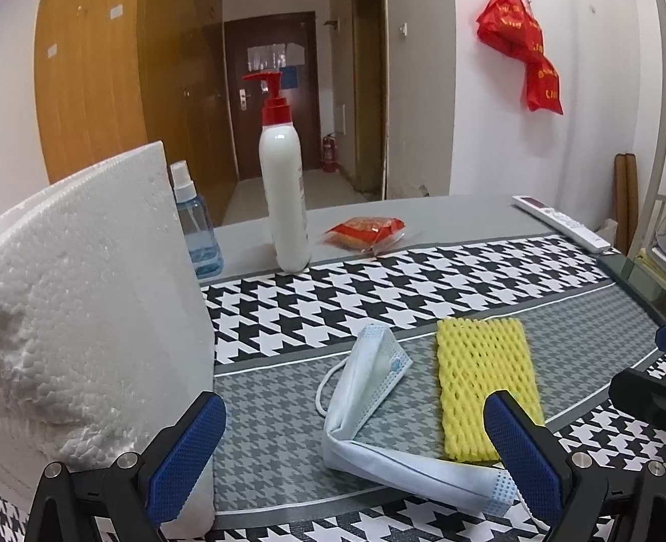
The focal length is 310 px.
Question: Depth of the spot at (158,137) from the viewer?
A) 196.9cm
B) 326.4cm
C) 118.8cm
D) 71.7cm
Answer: C)

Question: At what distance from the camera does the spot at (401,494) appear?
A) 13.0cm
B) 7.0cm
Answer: A)

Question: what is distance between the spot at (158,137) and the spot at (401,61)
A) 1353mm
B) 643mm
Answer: A)

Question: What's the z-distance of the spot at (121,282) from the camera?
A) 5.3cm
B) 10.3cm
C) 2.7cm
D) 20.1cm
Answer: B)

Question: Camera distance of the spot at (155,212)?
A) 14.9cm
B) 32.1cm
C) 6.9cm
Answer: A)

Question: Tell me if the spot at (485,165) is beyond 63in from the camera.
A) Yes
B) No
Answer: B)

